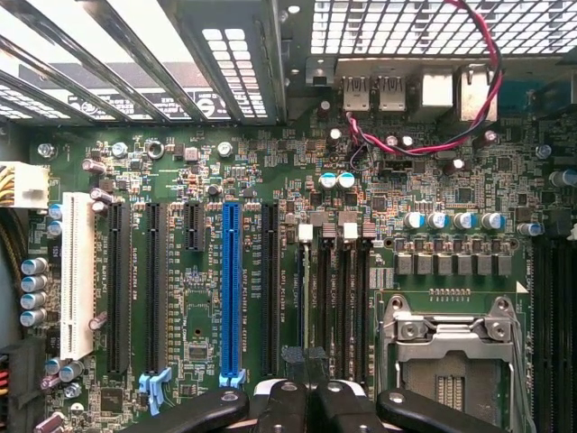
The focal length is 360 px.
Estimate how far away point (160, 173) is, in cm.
19.6
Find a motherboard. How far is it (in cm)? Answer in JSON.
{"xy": [227, 256], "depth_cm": 18.4}
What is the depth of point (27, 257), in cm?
19.6
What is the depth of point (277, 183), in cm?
19.4
